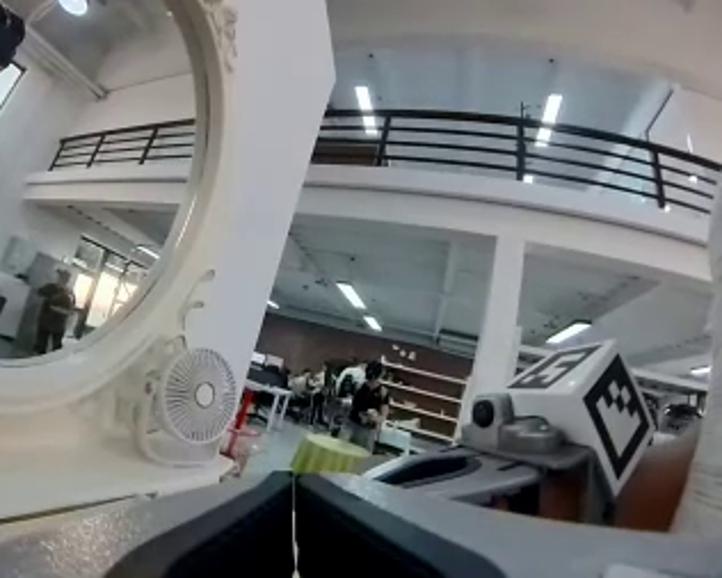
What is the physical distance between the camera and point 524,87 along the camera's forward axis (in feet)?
12.846

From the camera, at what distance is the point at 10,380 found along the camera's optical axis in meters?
0.248

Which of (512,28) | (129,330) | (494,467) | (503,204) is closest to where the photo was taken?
(494,467)

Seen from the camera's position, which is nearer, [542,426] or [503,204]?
[542,426]

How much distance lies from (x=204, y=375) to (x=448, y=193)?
268.5 cm

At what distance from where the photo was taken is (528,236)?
104.92 inches

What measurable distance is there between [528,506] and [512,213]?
2.912m

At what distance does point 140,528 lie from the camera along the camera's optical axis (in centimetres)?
5.4

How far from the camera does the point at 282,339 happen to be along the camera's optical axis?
5393mm

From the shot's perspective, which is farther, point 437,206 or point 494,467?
point 437,206

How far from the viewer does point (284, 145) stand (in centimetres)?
83.0

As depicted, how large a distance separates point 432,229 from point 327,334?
2.971 m

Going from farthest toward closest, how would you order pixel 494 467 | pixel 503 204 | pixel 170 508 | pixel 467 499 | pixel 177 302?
1. pixel 503 204
2. pixel 177 302
3. pixel 494 467
4. pixel 467 499
5. pixel 170 508

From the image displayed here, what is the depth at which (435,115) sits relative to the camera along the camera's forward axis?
11.305 ft

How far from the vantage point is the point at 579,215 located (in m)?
2.633

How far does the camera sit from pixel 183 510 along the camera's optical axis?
6.6 centimetres

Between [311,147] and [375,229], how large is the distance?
2058 millimetres

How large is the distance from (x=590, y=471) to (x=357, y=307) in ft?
16.139

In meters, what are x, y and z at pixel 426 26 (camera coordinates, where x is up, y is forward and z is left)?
(3.084, 3.608, -0.874)

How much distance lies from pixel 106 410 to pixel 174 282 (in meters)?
0.224

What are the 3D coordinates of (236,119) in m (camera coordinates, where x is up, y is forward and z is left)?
(0.314, 0.570, 0.217)

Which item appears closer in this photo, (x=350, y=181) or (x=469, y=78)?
(x=350, y=181)

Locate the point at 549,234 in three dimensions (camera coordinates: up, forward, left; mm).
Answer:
(434, 2653, -1495)
